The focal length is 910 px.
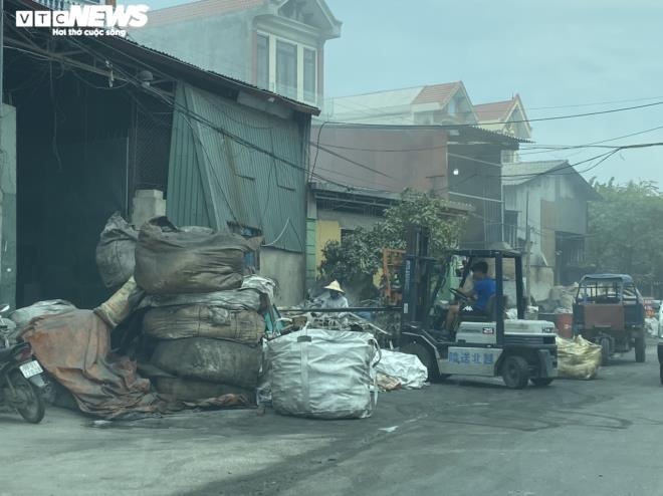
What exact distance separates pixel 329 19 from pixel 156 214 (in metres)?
27.5

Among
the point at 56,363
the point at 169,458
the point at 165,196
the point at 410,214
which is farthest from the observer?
the point at 410,214

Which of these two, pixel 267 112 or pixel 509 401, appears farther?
pixel 267 112

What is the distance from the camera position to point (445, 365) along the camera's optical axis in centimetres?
1559

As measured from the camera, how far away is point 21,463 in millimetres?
7789

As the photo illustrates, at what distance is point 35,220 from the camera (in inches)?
782

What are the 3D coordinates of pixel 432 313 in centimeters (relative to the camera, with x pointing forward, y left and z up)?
(1650, -183, -119)

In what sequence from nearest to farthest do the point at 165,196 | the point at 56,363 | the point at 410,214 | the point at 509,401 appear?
the point at 56,363 < the point at 509,401 < the point at 165,196 < the point at 410,214

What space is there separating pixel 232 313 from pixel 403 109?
42.6 metres

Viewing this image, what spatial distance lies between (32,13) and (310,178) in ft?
34.7

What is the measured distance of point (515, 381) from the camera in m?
15.4

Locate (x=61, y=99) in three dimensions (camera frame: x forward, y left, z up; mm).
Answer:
(19125, 5677, 3119)

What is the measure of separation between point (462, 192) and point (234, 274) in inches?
1157

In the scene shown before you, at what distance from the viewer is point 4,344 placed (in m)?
10.8

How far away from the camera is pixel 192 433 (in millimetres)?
9633

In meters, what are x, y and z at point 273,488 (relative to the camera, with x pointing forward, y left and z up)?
(7.10, 0.45, -1.88)

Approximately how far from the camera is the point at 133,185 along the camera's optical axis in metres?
17.9

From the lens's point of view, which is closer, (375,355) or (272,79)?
(375,355)

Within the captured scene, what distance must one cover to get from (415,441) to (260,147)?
1261cm

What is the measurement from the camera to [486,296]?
50.8ft

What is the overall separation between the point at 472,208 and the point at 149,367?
2155 centimetres

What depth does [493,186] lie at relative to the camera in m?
41.4

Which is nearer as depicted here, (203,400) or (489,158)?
(203,400)
